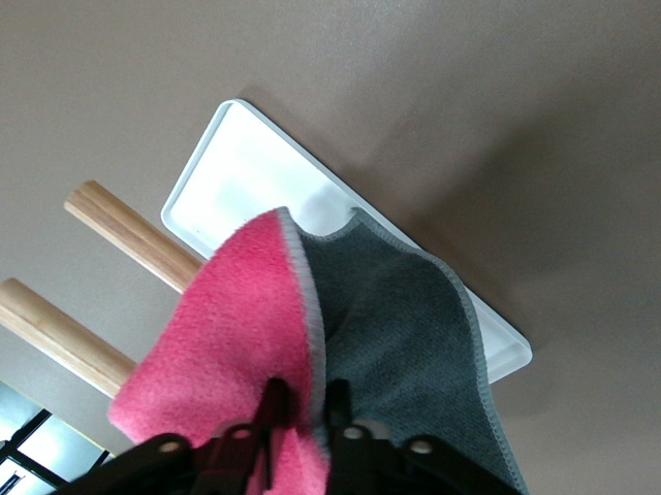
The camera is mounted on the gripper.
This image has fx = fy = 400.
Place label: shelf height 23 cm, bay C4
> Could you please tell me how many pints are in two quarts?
There are four pints in two quarts.
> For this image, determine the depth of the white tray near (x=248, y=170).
It's about 238 millimetres away.
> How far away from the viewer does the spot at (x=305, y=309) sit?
About 137 millimetres.
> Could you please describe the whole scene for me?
A black gripper at the bottom of the view is holding a cloth that is pink on one side and dark grey on the other. Behind it, a white rectangular tray and two wooden rods can be seen against a plain greyish-brown surface. Something with dark bars and a bright, pale background shows in the lower left corner.
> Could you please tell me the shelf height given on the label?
The shelf height on the label is 23 cm.
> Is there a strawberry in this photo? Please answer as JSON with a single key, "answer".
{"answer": "no"}
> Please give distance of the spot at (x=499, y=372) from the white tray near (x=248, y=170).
Around 210 millimetres.
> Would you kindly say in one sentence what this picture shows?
The picture shows a black gripper holding a pink and grey cloth in front of a white tray and two wooden rods.
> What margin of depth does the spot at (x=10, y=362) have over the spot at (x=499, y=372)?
That's about 174 millimetres.
